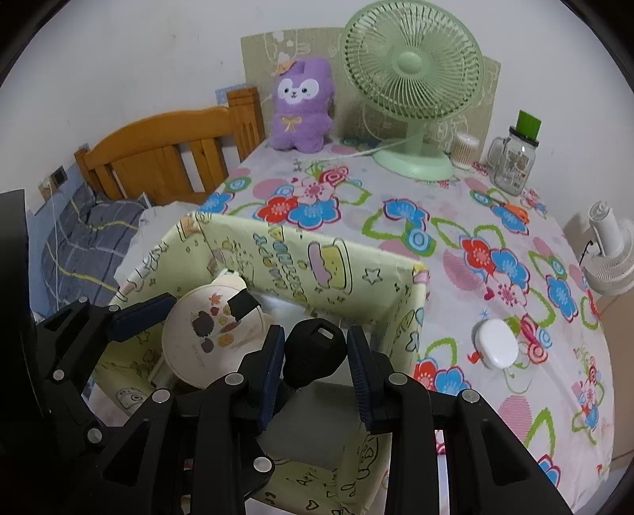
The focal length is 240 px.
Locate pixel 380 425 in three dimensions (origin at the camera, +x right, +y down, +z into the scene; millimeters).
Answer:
(21, 49, 65)

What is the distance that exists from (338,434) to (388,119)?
590 mm

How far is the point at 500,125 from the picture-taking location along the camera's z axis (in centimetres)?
37.7

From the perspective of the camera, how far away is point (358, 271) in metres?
0.16

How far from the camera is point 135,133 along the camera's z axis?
0.53 m

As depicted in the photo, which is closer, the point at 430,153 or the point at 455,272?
the point at 455,272

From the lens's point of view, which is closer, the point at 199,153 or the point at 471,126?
the point at 471,126

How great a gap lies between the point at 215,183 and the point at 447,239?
2.135 ft

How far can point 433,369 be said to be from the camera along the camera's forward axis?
0.19 meters

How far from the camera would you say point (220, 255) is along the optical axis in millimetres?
212

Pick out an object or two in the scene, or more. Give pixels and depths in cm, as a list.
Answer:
- flowered cloth (455, 246): 28.1 cm

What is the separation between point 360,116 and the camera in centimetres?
47.7

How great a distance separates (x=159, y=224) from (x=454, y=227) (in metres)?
0.57

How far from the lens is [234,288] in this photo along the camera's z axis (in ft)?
0.53

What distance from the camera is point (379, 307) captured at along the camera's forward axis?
17.8cm

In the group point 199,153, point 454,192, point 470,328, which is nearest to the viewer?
point 470,328

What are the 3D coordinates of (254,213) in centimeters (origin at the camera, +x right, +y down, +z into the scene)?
(-8.8, -8.5, 34.2)

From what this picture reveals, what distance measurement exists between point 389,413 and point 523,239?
15.96 inches
